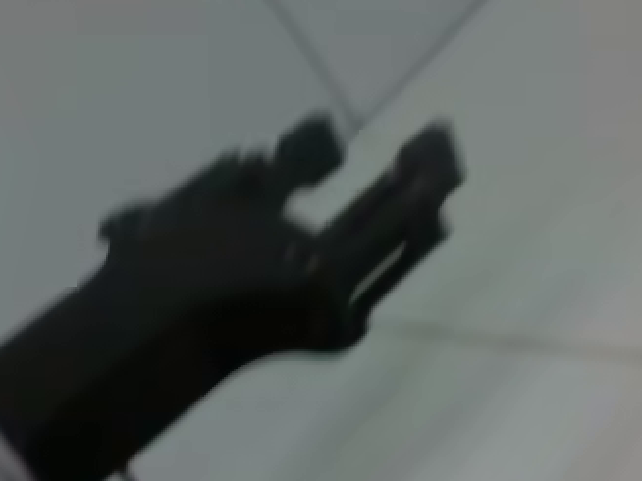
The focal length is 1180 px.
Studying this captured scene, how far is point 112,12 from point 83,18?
22 mm

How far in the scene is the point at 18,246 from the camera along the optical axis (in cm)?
75.8

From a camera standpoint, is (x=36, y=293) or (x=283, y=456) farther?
(x=36, y=293)

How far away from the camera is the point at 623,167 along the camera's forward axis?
2.060 feet

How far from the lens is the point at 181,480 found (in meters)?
0.616

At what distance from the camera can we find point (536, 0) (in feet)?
2.825

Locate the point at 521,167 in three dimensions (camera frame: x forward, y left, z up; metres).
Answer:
(0.686, -0.112, 0.041)

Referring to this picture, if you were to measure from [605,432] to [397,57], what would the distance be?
49.6cm

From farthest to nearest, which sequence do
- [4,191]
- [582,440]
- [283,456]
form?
[4,191] > [283,456] > [582,440]

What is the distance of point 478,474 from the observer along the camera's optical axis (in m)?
0.497

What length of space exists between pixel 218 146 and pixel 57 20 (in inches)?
5.78

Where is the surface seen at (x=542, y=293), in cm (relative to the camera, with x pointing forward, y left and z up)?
(57.5, -10.4, -2.5)

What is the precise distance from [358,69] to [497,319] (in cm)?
36.8

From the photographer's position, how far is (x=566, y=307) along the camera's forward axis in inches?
21.91

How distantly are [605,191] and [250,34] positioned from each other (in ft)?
1.053

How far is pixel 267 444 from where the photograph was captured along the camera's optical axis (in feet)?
1.960

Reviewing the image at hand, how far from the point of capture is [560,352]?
53.3 cm

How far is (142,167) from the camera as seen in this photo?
80.4 cm

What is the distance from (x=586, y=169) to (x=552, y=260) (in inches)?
2.95

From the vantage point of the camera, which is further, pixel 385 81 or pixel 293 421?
pixel 385 81

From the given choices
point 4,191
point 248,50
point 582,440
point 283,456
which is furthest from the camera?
point 248,50

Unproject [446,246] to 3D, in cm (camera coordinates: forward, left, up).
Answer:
(66.0, -6.8, -0.3)

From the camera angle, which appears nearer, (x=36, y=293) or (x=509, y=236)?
(x=509, y=236)
